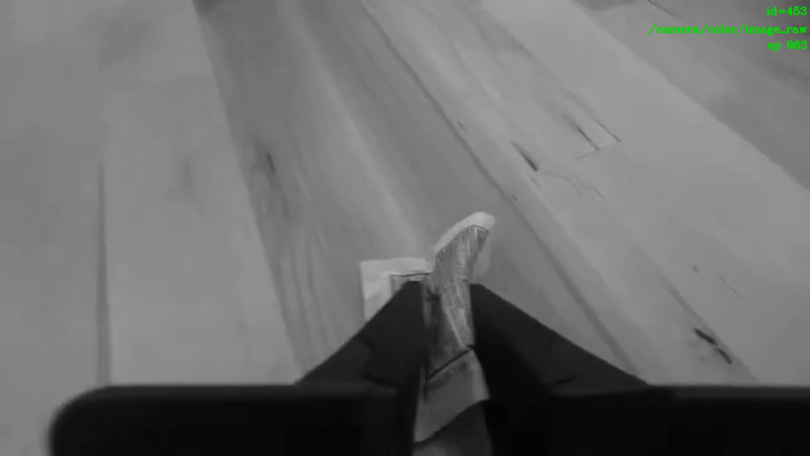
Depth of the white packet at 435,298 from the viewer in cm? 9.6 cm
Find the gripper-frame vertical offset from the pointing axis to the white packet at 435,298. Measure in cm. Up: 0.7 cm
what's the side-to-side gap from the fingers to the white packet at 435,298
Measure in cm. Left: 0.3 cm
